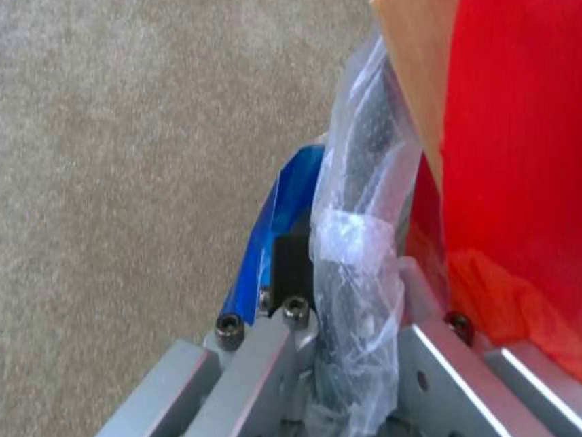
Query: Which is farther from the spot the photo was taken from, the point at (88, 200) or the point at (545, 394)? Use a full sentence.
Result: Comparing the point at (545, 394) and the point at (88, 200), the more distant object is the point at (88, 200).
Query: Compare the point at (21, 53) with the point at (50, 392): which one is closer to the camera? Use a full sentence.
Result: The point at (21, 53) and the point at (50, 392) differ in depth, and the closer of them is the point at (50, 392).
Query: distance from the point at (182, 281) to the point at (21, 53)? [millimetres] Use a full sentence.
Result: In the real scene, the point at (182, 281) and the point at (21, 53) are separated by 310 mm, point to point.
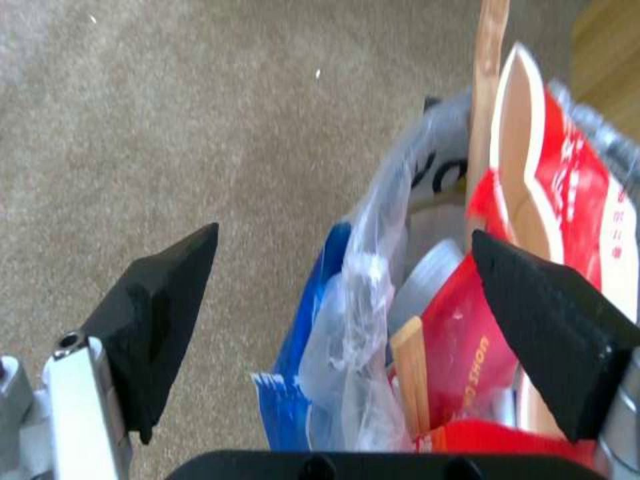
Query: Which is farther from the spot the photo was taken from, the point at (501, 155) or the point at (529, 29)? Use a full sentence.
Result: Comparing the point at (529, 29) and the point at (501, 155), the more distant object is the point at (529, 29).
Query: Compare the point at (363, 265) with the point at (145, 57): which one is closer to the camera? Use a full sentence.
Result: The point at (363, 265) and the point at (145, 57) differ in depth, and the closer of them is the point at (363, 265).
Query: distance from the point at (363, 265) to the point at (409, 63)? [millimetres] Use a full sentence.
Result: In the real scene, the point at (363, 265) and the point at (409, 63) are separated by 469 mm, point to point.
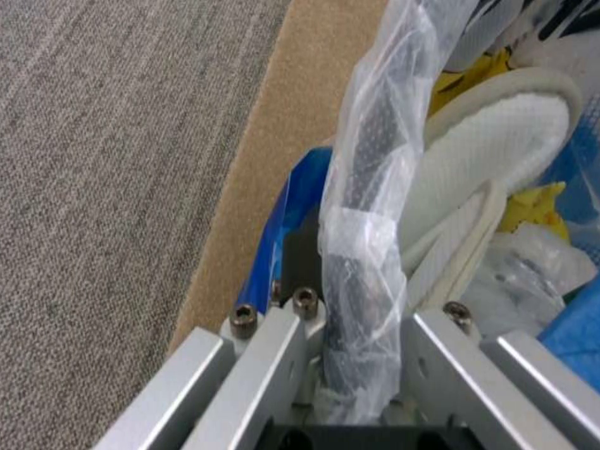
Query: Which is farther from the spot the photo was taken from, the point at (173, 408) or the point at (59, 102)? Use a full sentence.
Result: Comparing the point at (59, 102) and the point at (173, 408), the more distant object is the point at (59, 102).
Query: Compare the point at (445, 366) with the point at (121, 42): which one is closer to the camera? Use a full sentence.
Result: The point at (445, 366) and the point at (121, 42) differ in depth, and the closer of them is the point at (445, 366).
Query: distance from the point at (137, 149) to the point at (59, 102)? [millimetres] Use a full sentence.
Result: In the real scene, the point at (137, 149) and the point at (59, 102) are separated by 104 mm, point to point.
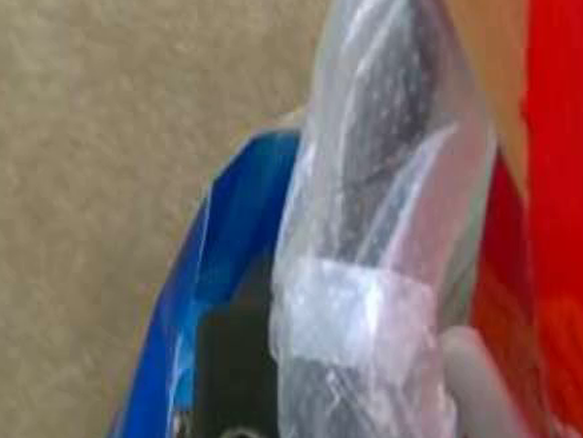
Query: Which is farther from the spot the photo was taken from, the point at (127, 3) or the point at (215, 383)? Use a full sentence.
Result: Comparing the point at (215, 383) and the point at (127, 3), the more distant object is the point at (127, 3).
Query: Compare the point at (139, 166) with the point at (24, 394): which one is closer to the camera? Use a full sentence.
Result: The point at (139, 166) and the point at (24, 394) differ in depth, and the closer of them is the point at (24, 394).
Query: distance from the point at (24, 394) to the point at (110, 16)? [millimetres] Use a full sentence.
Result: In the real scene, the point at (24, 394) and the point at (110, 16) are separated by 214 mm, point to point.
